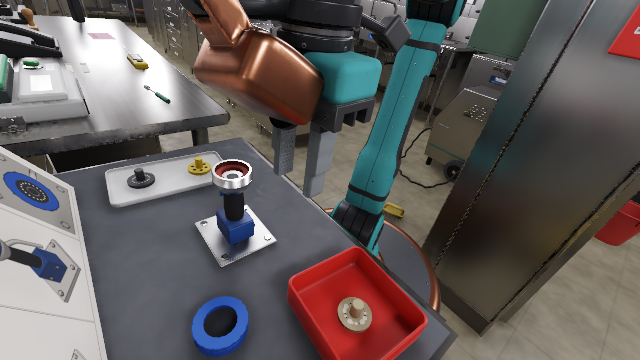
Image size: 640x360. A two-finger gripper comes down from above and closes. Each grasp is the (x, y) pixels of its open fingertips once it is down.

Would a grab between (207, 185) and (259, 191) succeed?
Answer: Yes

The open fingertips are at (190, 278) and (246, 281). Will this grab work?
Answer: No

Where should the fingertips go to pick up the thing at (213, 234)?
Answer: [[205, 195], [256, 179]]

